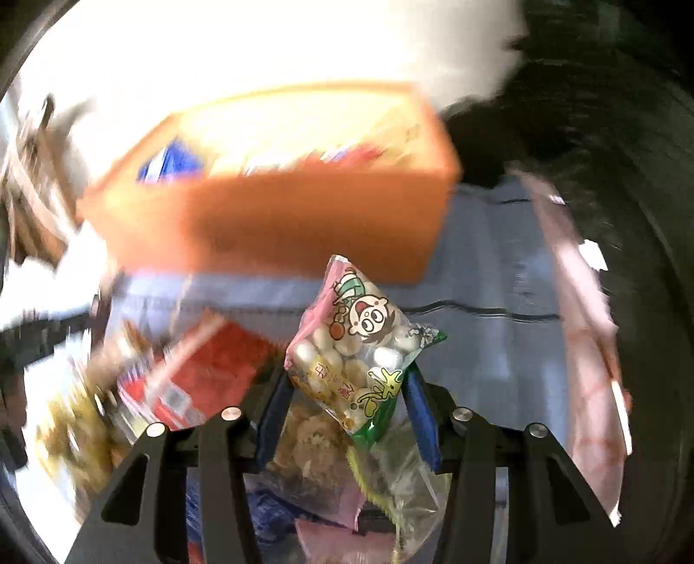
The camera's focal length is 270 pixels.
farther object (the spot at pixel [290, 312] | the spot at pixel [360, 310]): the spot at pixel [290, 312]
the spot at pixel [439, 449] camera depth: 6.7 cm
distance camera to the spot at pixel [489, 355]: 20.0 cm
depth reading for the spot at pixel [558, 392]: 17.6 cm
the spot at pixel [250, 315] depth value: 22.9 cm
